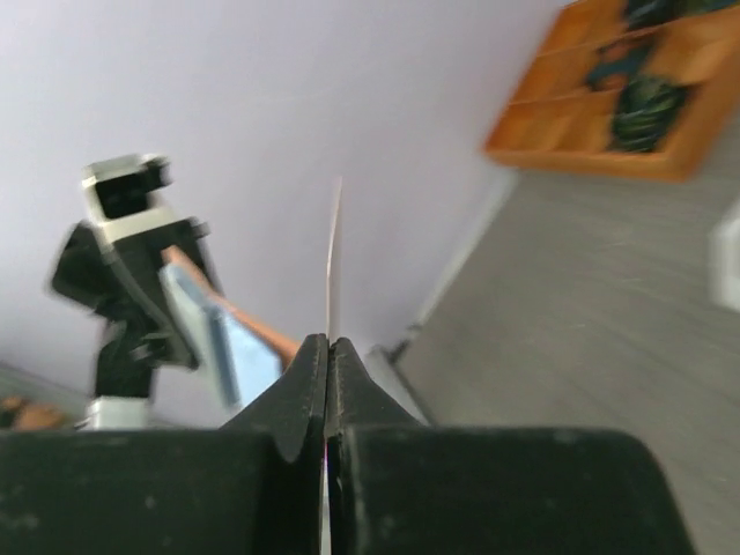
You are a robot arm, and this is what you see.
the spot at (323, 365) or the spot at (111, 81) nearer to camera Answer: The spot at (323, 365)
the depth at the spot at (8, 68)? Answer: 0.616 metres
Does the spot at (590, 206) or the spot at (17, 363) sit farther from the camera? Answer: The spot at (17, 363)
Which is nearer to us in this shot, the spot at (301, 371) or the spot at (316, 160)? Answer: The spot at (301, 371)
